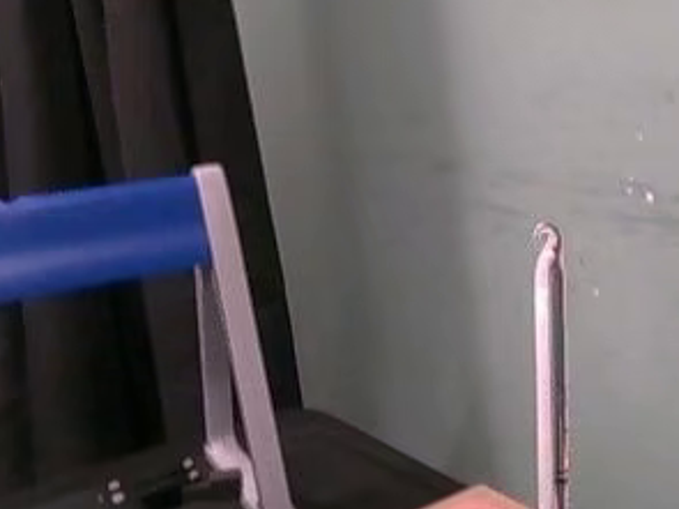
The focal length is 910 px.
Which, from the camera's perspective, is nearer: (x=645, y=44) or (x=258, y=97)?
(x=645, y=44)

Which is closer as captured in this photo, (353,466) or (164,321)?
(353,466)

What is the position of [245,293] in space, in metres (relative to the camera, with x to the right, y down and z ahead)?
(-0.070, 0.030, 0.722)

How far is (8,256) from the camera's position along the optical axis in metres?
0.67

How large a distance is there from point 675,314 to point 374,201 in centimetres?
55.7

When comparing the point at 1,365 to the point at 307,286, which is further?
the point at 307,286

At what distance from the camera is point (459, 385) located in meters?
1.23

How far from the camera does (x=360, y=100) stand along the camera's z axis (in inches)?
50.87

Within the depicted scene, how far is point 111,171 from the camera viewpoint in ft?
3.81

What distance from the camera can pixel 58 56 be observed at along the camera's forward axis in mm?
1160

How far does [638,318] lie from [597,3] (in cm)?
32.2

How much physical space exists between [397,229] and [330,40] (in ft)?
0.98

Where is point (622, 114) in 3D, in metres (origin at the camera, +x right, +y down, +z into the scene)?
(0.279, -0.139, 0.861)

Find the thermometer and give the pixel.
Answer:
(548, 422)

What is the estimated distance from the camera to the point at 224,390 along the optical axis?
2.682 feet

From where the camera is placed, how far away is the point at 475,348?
1172 millimetres

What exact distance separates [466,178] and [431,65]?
0.15 metres

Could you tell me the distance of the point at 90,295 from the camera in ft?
3.96
